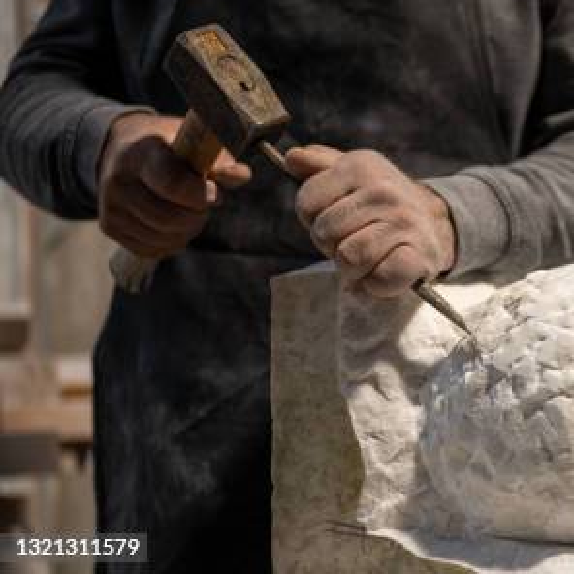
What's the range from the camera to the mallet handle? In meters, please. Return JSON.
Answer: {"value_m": 1.22}
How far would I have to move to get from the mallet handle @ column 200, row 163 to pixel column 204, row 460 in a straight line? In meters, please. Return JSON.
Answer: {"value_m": 0.19}
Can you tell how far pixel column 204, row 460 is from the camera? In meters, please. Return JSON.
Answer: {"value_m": 1.27}
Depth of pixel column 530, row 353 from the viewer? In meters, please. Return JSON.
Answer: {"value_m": 1.15}
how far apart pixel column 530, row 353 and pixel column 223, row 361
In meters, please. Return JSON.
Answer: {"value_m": 0.23}
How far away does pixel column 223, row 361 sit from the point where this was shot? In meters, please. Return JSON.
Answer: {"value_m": 1.28}
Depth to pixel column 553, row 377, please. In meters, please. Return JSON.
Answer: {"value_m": 1.14}
